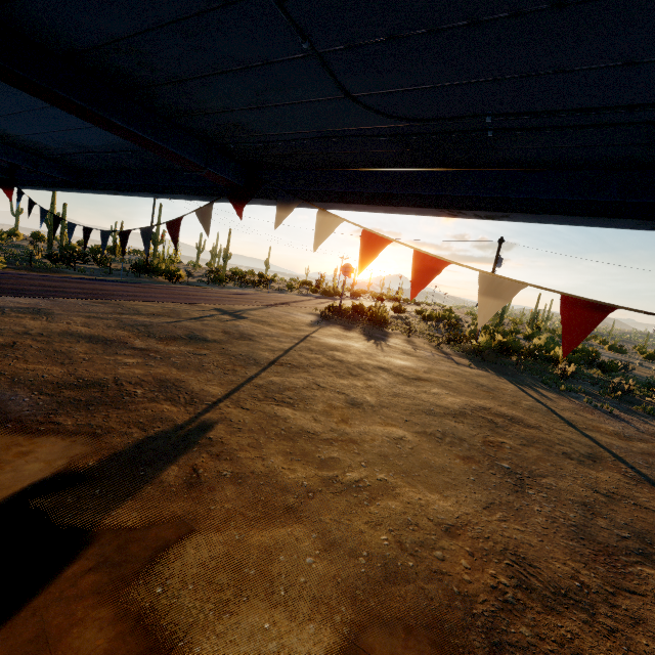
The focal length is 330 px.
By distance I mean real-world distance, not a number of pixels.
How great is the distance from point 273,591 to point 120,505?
234cm

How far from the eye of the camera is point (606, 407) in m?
14.9

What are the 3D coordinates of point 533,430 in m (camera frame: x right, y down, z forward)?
(6.36, 3.17, 10.10)

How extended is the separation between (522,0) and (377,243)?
5.41 ft

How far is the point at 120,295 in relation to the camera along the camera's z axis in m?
17.8

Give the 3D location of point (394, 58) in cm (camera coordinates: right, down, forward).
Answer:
(29, -118, 144)

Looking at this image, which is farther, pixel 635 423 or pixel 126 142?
pixel 635 423

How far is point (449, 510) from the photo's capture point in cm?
546

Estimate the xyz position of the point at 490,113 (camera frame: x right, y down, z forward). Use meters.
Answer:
(0.84, -1.10, 1.68)

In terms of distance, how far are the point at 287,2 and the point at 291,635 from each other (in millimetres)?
4603

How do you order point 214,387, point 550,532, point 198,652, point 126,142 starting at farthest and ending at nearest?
point 214,387, point 550,532, point 126,142, point 198,652

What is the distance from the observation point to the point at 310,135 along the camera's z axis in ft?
7.69

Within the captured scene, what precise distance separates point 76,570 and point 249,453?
290 centimetres

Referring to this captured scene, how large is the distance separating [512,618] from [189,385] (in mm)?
7564

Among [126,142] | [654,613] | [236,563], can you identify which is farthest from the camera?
[654,613]

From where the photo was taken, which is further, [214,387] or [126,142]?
[214,387]

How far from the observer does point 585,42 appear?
1174 mm

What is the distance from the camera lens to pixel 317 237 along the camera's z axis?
2.93m

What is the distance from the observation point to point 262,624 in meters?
3.20

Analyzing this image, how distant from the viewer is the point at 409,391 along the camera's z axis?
11617 millimetres

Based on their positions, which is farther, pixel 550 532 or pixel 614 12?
pixel 550 532

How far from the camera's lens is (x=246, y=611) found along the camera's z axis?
10.8ft

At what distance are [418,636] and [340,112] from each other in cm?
469
